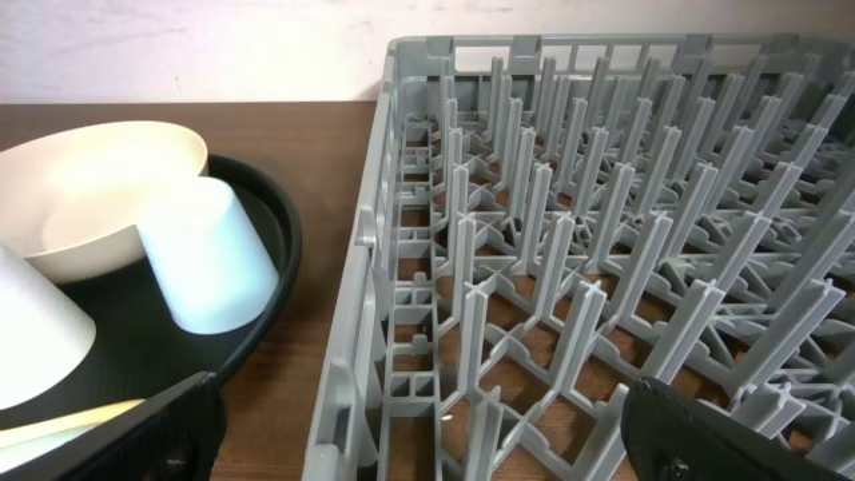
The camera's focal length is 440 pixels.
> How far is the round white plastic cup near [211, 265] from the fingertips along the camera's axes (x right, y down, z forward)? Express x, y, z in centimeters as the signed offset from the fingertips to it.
(-12.9, -1.9, 16.8)
